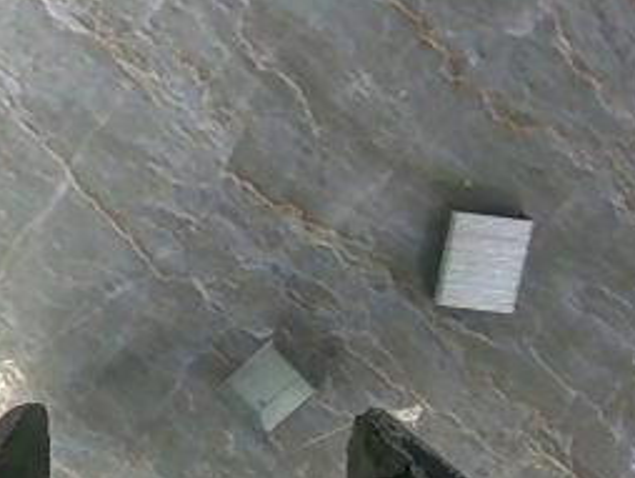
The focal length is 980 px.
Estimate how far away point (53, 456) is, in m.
0.166
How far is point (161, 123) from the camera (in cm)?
14.8
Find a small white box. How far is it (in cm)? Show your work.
Position in the image: (481, 261)
Opposite edges: (475, 309), (492, 216)
Apparent size = sqrt((492 - 475)^2 + (309 - 216)^2) = 95 px
Actual size ≈ 1.5 cm
Distance from the camera = focal length * actual size / apparent size = 980 * 1.5 / 95 = 15.5 cm
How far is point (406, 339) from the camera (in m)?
0.159
